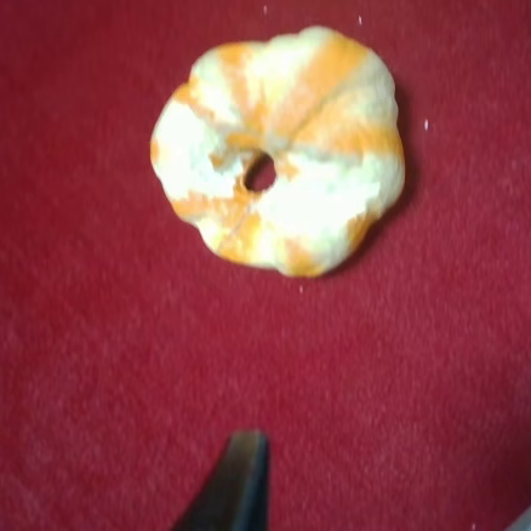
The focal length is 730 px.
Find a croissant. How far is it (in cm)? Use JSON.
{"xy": [279, 148], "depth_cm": 30.1}
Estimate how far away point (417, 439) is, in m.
0.31
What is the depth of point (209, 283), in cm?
32.2
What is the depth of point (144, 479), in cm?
30.6
